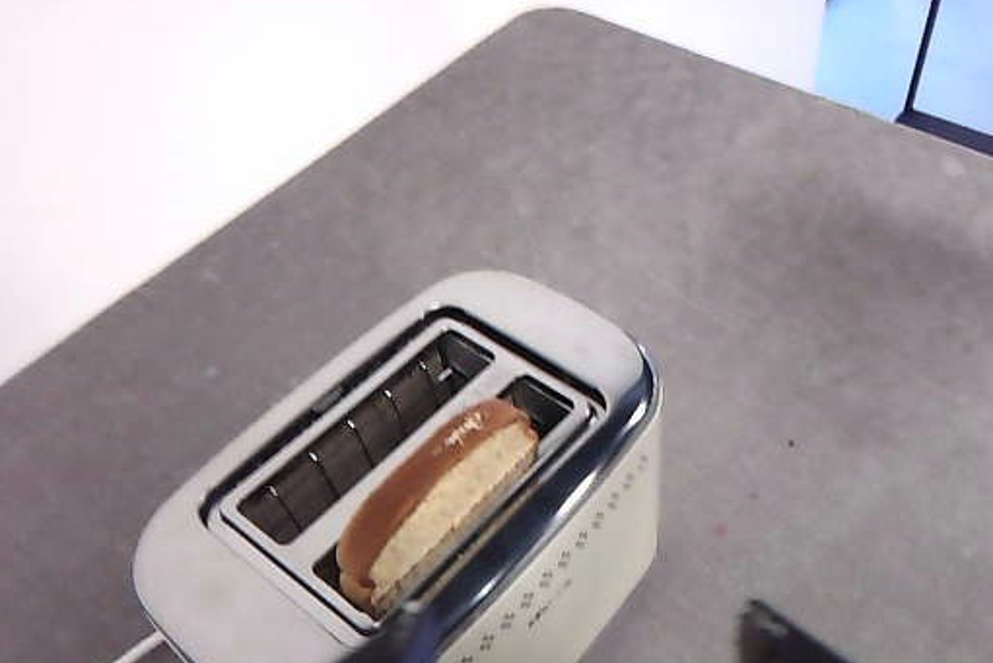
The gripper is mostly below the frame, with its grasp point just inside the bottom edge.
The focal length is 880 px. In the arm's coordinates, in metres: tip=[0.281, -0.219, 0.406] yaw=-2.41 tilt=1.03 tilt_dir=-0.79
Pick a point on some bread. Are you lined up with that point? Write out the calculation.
Bread: pixel (459, 473)
Spot straight below the gripper: below the picture
Gap right in the picture ≈ -0.067 m
Gap up in the picture ≈ 0.161 m
Picture right, in the arm's axes = (cos(yaw), sin(yaw)) = (cos(-2.41), sin(-2.41)) = (-0.744, -0.668)
Picture up, in the arm's axes = (-sin(yaw), cos(yaw)) = (0.668, -0.744)
Move = gap right × picture right + gap up × picture up = -0.067 × (-0.744, -0.668) + 0.161 × (0.668, -0.744) = (0.157, -0.075) m
Goal = tip + move = (0.281, -0.219) + (0.157, -0.075) = (0.438, -0.294) m
Distance to move = √(0.157² + (-0.075)²) = 0.174 m
Lined up (within 0.02 m)? 0.174 ≥ 0.02, so no
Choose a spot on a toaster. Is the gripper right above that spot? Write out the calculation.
Toaster: pixel (234, 564)
Spot straight below the gripper: below the picture
Gap right in the picture ≈ -0.173 m
Gap up in the picture ≈ 0.144 m
Picture right, in the arm's axes = (cos(yaw), sin(yaw)) = (cos(-2.41), sin(-2.41)) = (-0.744, -0.668)
Picture up, in the arm's axes = (-sin(yaw), cos(yaw)) = (0.668, -0.744)
Move = gap right × picture right + gap up × picture up = -0.173 × (-0.744, -0.668) + 0.144 × (0.668, -0.744) = (0.225, 0.008) m
Goal = tip + move = (0.281, -0.219) + (0.225, 0.008) = (0.506, -0.211) m
Distance to move = √(0.225² + 0.008²) = 0.225 m
Lined up (within 0.02 m)? 0.225 ≥ 0.02, so no
